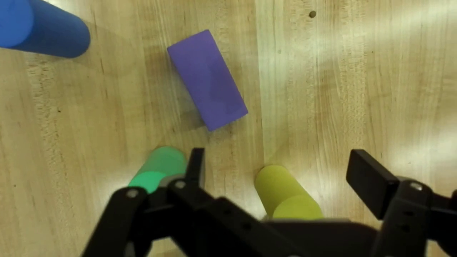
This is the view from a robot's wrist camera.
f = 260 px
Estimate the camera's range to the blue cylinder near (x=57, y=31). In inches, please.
Maybe 7.6 in.

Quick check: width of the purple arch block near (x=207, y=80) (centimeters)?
It measures about 3.7 cm.

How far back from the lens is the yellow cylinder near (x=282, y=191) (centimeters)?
Estimated at 20.8 cm.

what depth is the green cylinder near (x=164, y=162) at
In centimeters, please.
Close to 20.8 cm.

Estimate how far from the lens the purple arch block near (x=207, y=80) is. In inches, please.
Around 8.4 in.

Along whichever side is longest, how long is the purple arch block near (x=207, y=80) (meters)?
I'd put the purple arch block near (x=207, y=80) at 0.076 m.

